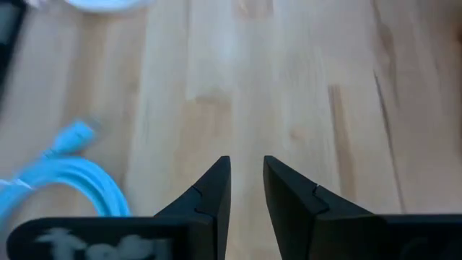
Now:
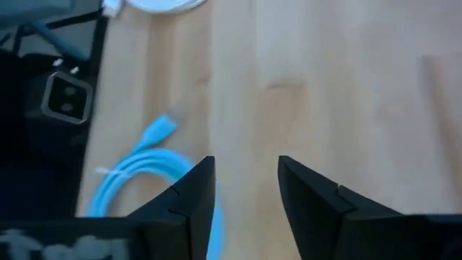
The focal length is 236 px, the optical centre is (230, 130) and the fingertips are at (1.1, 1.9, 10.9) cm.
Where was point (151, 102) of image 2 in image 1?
[71, 107]
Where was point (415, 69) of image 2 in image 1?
[325, 95]
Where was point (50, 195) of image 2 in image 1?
out of view
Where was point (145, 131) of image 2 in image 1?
[58, 138]
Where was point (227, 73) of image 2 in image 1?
[156, 82]
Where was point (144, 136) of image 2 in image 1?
[57, 143]
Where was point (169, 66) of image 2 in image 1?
[95, 69]
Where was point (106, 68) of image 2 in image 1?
[22, 63]
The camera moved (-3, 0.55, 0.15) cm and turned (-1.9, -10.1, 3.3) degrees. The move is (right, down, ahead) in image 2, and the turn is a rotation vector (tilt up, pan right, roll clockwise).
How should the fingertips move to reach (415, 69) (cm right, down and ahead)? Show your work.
Same point in image 1: (325, 95)
Lens distortion: small
Corrected for the turn = (325, 95) rotated by (1.9, 10.1, -3.3) degrees = (376, 76)
Shift in x = 376 - 415 = -39 px
Pixels from centre = 376 - 230 = 146 px
Depth = (focal length * move right - pixels from centre * move ahead) / shift = (236 * (-3) - 146 * 0.15) / (-39) = (-708 - 21.9) / (-39) = -729.9 / (-39) = 18.7 cm
Right of the camera: about 14.9 cm
Down from the camera: about -4.9 cm
Offset = (right, down, depth) - fingertips = (14.9, -4.9, 18.7) - (1.1, 1.9, 10.9) = (13.8, -6.8, 7.8) cm
If I closed now, would that point be between the fingertips? no
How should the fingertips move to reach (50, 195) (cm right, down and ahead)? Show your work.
Same point in image 1: out of view, so can't triangulate
Depth by eye: about 24.6 cm
Right of the camera: about -19.0 cm
Down from the camera: about 6.9 cm
Offset = (right, down, depth) - fingertips = (-19.0, 6.9, 24.6) - (1.1, 1.9, 10.9) = (-20.1, 5.0, 13.7) cm
If I closed now, would that point be between the fingertips? no
